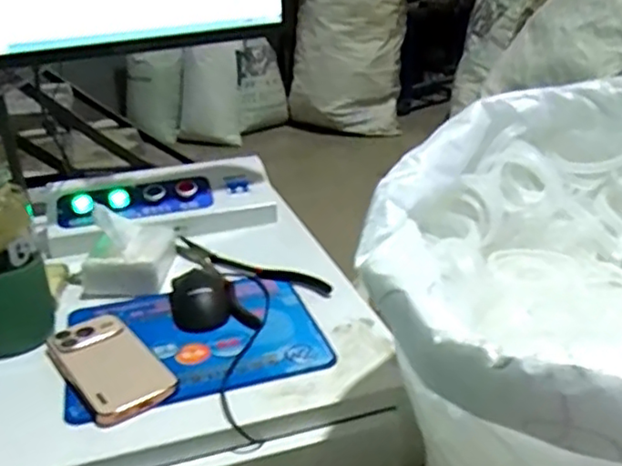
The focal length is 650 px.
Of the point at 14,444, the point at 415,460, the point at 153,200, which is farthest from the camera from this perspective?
the point at 153,200

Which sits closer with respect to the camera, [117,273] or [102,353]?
[102,353]

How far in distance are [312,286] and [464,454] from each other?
1.268 ft

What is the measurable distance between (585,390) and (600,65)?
565 millimetres

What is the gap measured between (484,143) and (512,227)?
0.078 metres

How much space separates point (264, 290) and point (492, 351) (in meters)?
0.475

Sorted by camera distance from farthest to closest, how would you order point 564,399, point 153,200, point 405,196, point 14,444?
point 153,200 → point 14,444 → point 405,196 → point 564,399

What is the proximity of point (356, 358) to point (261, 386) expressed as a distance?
0.098 meters

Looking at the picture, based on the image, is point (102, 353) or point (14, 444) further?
point (102, 353)

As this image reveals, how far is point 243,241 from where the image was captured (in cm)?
91.2

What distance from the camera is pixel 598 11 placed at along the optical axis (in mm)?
788

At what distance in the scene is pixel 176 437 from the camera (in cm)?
54.3

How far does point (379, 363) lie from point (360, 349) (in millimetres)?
32

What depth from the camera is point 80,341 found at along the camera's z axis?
0.647 metres

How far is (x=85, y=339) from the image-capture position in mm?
648

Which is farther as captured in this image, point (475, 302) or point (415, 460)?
point (415, 460)

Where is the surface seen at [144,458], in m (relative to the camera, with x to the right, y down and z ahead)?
(-0.138, 0.187, 0.532)

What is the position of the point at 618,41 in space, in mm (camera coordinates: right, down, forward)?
(348, -217, 740)

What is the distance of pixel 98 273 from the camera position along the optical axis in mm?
748

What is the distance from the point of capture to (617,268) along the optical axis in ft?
1.686

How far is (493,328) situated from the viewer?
39.7cm

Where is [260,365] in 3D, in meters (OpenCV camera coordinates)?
(-0.048, 0.126, 0.616)

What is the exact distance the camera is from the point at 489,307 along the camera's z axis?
407mm
